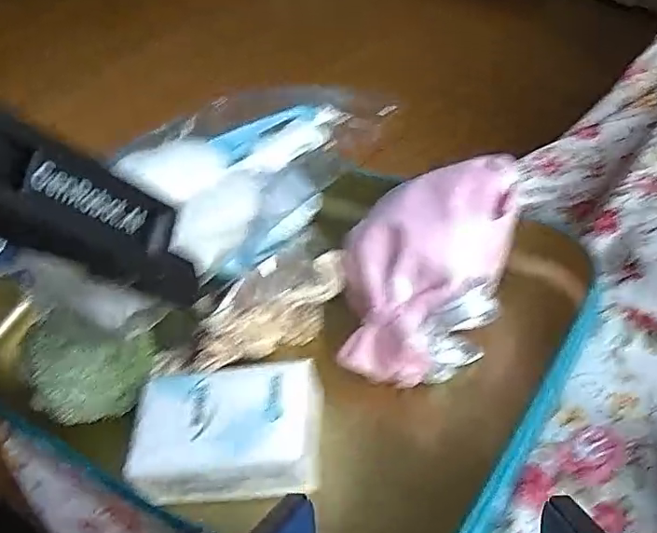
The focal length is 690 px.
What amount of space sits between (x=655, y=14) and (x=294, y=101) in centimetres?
143.7

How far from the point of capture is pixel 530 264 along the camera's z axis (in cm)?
33.2

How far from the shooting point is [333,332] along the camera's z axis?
0.334 meters

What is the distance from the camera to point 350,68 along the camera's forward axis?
1.338 metres

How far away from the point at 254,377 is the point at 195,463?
4.5cm

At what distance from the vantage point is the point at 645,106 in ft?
1.770

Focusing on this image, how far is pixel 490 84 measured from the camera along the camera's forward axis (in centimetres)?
124.1

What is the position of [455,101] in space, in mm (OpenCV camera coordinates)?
(219, -298, 1208)

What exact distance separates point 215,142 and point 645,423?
8.30 inches

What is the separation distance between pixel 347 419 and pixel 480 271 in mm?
86

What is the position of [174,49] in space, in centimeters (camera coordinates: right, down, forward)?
(-36.2, -49.9, 152.8)

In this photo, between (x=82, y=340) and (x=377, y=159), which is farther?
(x=377, y=159)

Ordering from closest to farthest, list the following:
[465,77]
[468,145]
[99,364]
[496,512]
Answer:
[496,512] → [99,364] → [468,145] → [465,77]

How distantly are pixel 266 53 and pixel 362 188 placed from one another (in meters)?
1.146

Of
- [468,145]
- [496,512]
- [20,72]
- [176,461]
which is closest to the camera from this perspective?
[496,512]

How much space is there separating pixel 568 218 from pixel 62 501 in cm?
38.1

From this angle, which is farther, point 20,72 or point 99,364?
point 20,72

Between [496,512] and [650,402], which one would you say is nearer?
[496,512]

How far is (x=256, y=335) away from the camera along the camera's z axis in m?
0.312

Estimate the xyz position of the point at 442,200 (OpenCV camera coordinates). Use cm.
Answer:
(4.9, -2.9, 30.3)

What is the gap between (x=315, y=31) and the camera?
1.485 metres

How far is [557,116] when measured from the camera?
45.00 inches

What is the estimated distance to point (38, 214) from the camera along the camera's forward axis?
135mm
